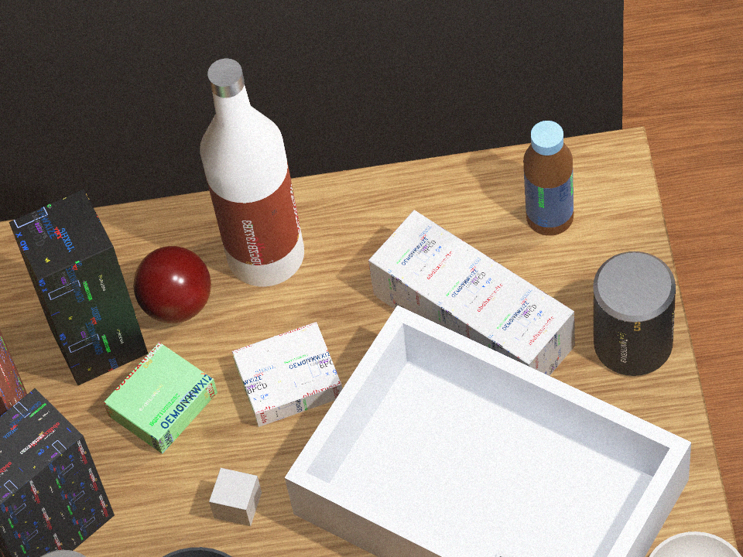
the box at (470, 295)–the spot at (424, 494) distance (m)	0.2
point-to-point distance the spot at (582, 514)–the can at (634, 313) (m)	0.2
spatial distance the spot at (547, 369) to the spot at (258, 483) (m)	0.3
d(the spot at (125, 114), the spot at (120, 52)) (m)	0.1
sensor-to-spot at (258, 483) distance (m)	2.2
